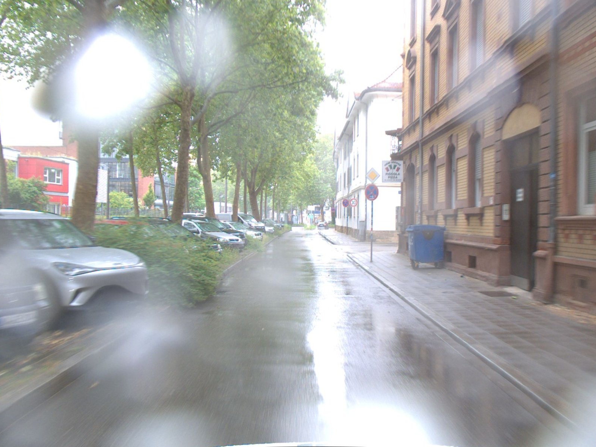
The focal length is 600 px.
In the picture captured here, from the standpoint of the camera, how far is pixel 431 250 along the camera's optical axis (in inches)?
724

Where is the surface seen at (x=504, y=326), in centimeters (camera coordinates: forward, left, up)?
(839, -290, -138)

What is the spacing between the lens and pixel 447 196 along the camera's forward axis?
18.8 metres

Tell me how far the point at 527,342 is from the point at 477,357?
3.15 feet

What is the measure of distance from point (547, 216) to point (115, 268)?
7532 mm

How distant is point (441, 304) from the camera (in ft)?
35.6

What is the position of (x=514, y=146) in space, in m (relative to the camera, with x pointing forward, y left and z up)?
(13.35, -4.86, 1.65)

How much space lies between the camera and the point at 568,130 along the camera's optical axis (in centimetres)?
1028

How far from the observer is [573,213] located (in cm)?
1021

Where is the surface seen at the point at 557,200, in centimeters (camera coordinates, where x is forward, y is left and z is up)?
(1064, -463, 40)

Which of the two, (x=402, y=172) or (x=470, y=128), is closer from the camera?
(x=470, y=128)

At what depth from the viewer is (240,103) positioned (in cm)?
3336

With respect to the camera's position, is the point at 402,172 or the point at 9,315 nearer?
the point at 9,315

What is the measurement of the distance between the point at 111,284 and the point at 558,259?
24.4 feet

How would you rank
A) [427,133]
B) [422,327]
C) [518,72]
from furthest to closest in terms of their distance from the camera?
[427,133], [518,72], [422,327]

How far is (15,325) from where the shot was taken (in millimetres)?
6547

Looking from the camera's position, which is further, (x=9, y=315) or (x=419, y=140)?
(x=419, y=140)

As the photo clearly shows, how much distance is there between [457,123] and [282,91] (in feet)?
40.5

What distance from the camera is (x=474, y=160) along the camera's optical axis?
1623cm

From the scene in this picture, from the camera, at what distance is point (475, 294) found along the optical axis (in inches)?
475

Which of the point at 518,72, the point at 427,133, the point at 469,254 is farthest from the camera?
the point at 427,133

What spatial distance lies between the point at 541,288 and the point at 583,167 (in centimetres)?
225

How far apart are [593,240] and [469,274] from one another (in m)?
6.62
